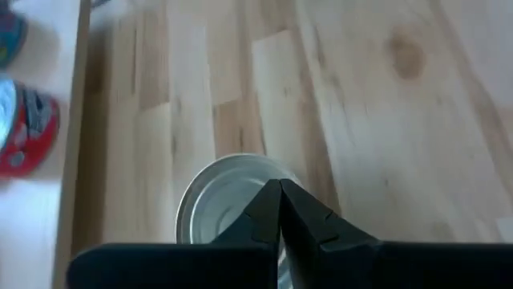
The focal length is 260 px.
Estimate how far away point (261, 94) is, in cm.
21.1
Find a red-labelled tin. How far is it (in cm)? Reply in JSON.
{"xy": [29, 107], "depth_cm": 20.8}
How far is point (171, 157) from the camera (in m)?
0.229
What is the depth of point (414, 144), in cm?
16.2
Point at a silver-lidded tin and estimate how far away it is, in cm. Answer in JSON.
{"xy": [225, 185], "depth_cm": 15.6}
